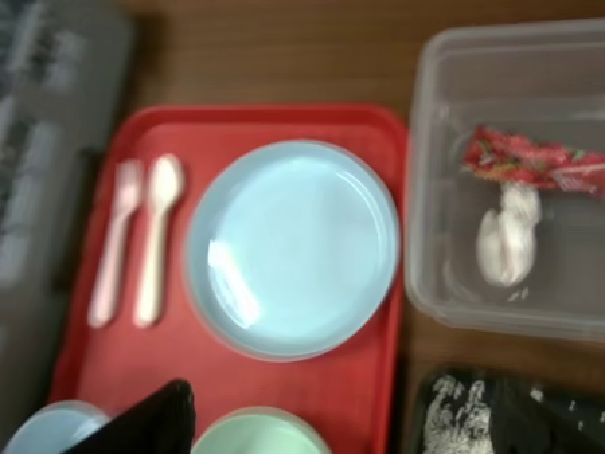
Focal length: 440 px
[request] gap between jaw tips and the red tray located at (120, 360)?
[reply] 366 mm.
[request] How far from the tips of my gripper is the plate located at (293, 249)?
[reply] 287 mm.
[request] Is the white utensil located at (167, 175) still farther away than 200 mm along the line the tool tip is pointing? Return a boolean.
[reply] True
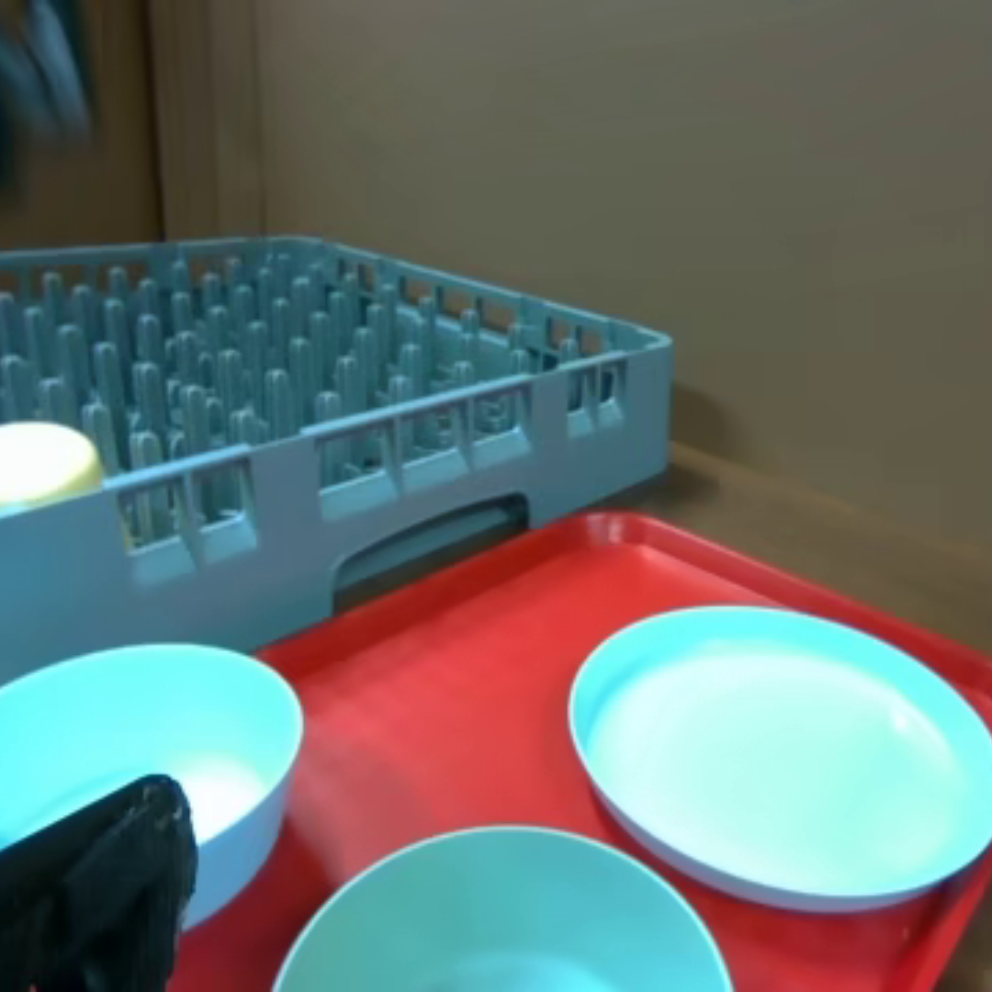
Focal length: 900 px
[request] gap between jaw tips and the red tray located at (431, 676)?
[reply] 343 mm.
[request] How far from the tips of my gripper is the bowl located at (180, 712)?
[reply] 307 mm.
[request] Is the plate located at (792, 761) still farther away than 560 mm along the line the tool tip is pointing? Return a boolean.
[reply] False
